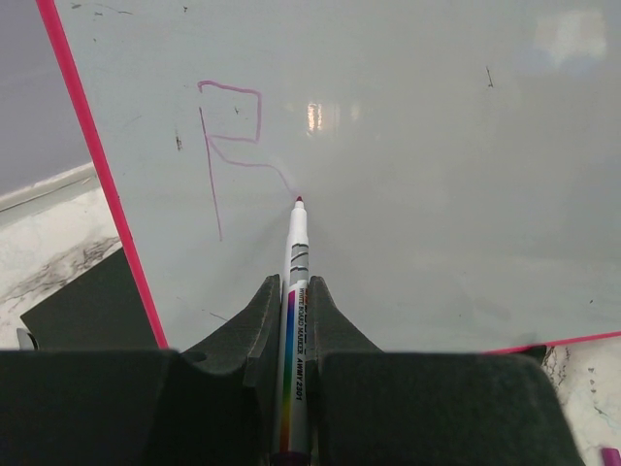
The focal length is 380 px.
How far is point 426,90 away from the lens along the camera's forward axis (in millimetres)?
179

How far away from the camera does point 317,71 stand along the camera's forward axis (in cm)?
16.6

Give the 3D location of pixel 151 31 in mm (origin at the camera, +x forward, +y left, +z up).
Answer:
(146, 63, 80)

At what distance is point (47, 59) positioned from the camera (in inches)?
12.93

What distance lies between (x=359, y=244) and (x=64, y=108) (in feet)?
1.095

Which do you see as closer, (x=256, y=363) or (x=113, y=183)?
(x=256, y=363)

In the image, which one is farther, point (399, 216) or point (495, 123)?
point (399, 216)

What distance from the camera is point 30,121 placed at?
360 millimetres

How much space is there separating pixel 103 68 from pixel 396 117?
130 mm

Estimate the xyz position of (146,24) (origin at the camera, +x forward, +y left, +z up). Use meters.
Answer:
(0.145, 0.065, 0.082)

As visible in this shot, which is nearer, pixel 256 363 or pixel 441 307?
pixel 256 363

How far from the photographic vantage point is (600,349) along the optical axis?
1.182 feet

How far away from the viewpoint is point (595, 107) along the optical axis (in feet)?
0.650

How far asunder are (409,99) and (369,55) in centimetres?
3.0

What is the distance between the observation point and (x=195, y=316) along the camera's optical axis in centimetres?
24.4

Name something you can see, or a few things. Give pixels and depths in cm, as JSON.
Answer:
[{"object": "marker", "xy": [298, 234], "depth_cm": 17.0}]

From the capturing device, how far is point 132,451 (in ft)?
0.099

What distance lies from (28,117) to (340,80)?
1.118 feet
